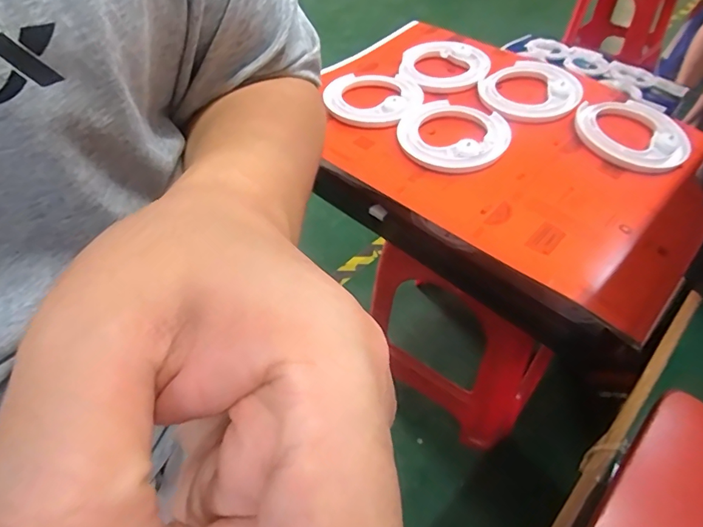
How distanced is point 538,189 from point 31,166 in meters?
0.456

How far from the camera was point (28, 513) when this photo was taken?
67mm

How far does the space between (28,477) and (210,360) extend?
0.031m

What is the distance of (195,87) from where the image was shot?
25.8 centimetres

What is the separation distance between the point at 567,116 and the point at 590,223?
182mm

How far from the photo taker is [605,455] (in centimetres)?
18.7

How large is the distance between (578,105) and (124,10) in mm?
557

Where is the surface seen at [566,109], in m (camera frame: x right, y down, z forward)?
(0.279, -0.200, 0.580)

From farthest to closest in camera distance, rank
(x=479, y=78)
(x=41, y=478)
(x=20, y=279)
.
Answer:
(x=479, y=78) > (x=20, y=279) > (x=41, y=478)

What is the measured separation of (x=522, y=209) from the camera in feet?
1.607

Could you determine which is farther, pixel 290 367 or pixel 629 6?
pixel 629 6

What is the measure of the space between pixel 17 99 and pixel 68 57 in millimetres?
24

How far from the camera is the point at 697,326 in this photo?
25.4 cm

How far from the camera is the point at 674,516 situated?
0.130 m

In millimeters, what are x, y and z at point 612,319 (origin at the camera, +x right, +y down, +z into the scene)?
(229, 49, 391)

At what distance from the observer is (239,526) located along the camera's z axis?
0.276 ft

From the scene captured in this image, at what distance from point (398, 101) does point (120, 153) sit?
1.501ft

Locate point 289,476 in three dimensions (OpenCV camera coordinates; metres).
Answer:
(-0.010, 0.034, 0.073)

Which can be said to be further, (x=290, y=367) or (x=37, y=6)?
(x=37, y=6)

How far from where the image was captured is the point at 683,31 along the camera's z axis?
1.684 m

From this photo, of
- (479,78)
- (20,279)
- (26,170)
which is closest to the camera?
(26,170)

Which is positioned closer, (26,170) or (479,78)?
(26,170)

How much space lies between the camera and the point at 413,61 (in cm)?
68.8
